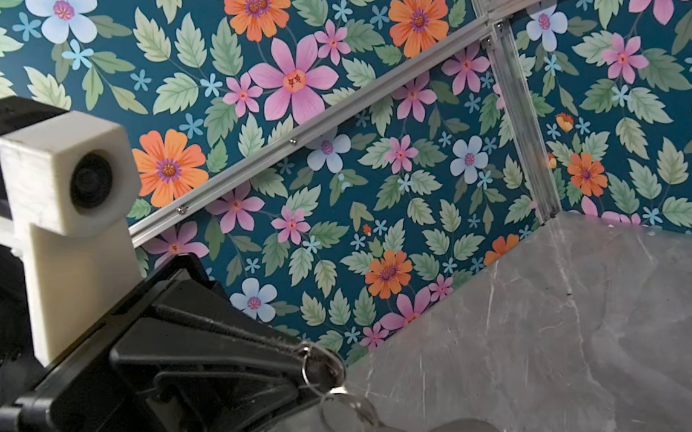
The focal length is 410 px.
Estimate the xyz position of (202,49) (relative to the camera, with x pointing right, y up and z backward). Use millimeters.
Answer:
(-226, 245, -679)

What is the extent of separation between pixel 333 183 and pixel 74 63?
433 millimetres

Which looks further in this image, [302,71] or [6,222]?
[302,71]

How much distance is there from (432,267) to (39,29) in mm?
752

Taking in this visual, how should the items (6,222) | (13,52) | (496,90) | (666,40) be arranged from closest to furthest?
1. (6,222)
2. (666,40)
3. (13,52)
4. (496,90)

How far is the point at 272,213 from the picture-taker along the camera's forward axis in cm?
74.6

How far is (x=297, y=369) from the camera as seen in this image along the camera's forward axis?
0.14 m

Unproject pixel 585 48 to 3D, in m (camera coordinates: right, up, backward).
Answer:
(0.379, 0.246, -0.668)

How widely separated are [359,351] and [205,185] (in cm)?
43.4

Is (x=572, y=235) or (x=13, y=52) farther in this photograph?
(x=572, y=235)

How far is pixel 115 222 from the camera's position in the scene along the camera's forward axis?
0.16m

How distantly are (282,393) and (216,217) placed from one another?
1.988 feet

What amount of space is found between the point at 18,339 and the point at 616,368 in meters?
0.58

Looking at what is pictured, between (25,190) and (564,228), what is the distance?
845mm

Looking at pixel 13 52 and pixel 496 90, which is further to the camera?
pixel 496 90

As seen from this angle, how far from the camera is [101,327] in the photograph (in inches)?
6.57

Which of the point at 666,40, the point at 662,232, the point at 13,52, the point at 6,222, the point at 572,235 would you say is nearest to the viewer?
the point at 6,222

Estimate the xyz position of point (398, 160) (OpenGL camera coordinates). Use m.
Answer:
(0.105, 0.098, -0.803)

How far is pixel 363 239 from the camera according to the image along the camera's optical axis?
2.641 ft

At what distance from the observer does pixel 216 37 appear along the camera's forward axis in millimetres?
683

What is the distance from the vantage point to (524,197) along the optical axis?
899 millimetres

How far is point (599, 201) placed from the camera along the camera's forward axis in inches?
30.71

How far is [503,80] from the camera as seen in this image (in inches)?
32.42
